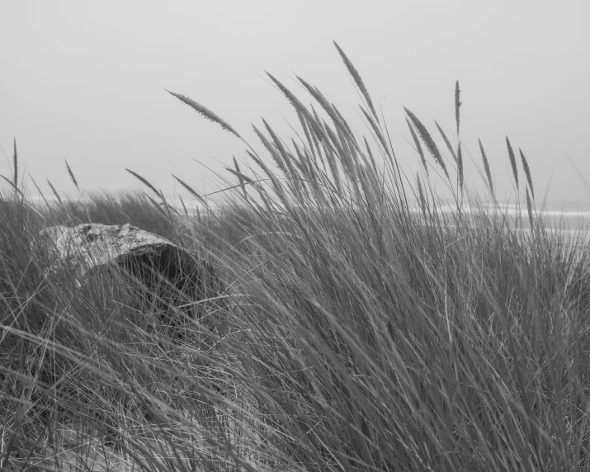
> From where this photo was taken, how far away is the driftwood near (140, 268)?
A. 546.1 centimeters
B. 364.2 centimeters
B
